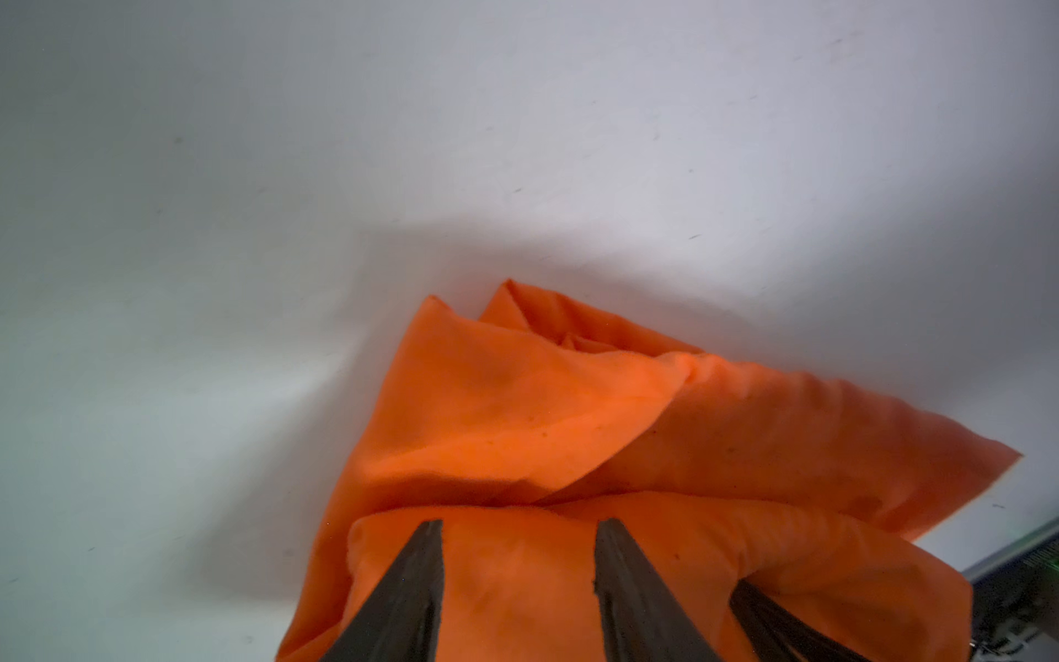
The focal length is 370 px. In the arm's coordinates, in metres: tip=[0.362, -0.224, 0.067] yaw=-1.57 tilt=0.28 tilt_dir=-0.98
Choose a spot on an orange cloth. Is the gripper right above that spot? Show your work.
Orange cloth: pixel (546, 410)
Going straight down, the gripper lands at: (506, 465)
Offset right in the image ≈ 0.011 m
Offset up in the image ≈ 0.021 m
Image right, in the arm's axes = (cos(yaw), sin(yaw)) = (cos(-1.57), sin(-1.57)) = (0.001, -1.000)
Image up, in the arm's axes = (-sin(yaw), cos(yaw)) = (1.000, 0.001)
Move = offset right · image right + offset up · image up = 0.011 · (0.001, -1.000) + 0.021 · (1.000, 0.001) = (0.021, -0.011) m
Goal = tip + move = (0.362, -0.224) + (0.021, -0.011) = (0.383, -0.235) m
Length of the move = √(0.021² + (-0.011)²) = 0.024 m
Lined up (within 0.02 m)? 0.024 ≥ 0.02, so no
